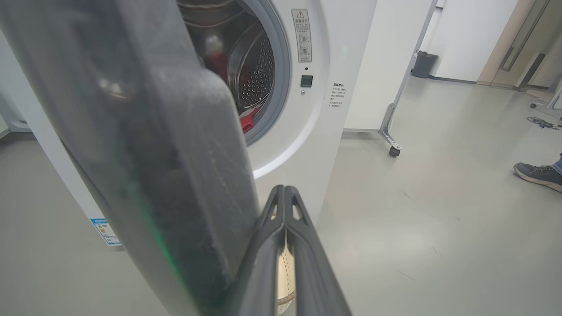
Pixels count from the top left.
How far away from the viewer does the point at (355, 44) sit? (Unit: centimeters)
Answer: around 31.4 cm
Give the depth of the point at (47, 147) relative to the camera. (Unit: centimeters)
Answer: around 33.9 cm
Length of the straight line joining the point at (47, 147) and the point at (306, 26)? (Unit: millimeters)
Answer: around 460 mm
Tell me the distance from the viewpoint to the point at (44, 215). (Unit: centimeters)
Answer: around 56.6 cm
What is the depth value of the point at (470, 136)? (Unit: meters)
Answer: around 1.300 m
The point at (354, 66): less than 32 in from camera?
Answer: yep
